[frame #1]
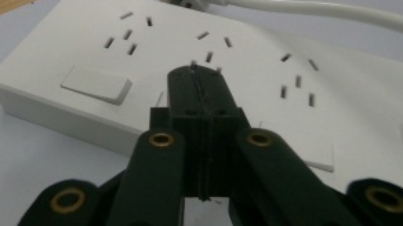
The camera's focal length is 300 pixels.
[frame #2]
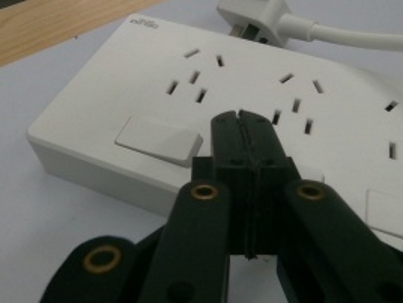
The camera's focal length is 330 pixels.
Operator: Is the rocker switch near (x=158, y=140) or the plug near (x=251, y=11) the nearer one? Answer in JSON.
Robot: {"answer": "rocker switch"}
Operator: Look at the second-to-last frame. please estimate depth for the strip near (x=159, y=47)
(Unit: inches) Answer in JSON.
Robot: {"answer_in": 6.0}
